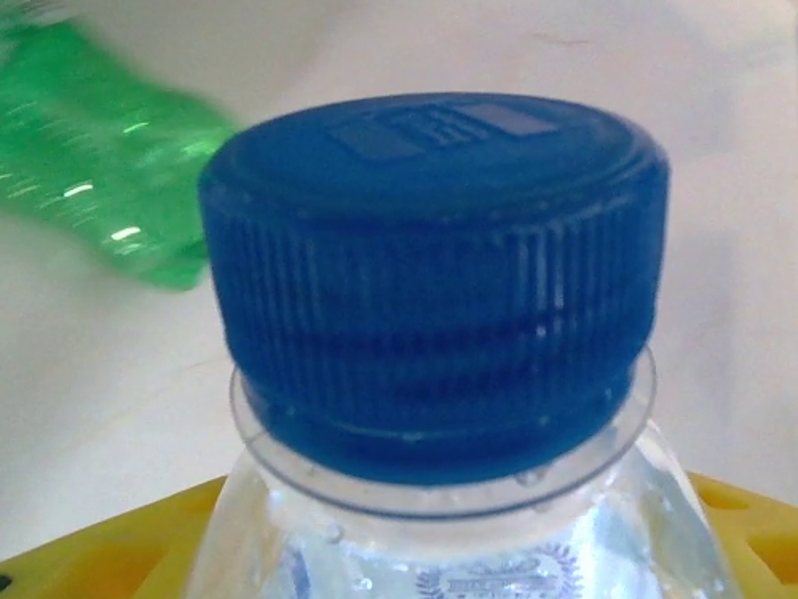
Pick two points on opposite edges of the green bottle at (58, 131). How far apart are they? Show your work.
Actual size ≈ 5.1 cm
Edges: (13, 210), (105, 51)
Size in pixels = √((105 − 13)² + (210 − 51)²) = 184 px
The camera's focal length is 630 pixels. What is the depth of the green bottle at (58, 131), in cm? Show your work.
Distance = focal length × actual size ÷ size in pixels = 630 × 5.1 ÷ 184 = 17.5 cm
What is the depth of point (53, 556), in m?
0.07
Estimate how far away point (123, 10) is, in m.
0.23
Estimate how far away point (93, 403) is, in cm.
21.6
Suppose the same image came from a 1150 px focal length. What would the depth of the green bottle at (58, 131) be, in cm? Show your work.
Distance = focal length × actual size ÷ size in pixels = 1150 × 5.1 ÷ 184 = 31.9 cm
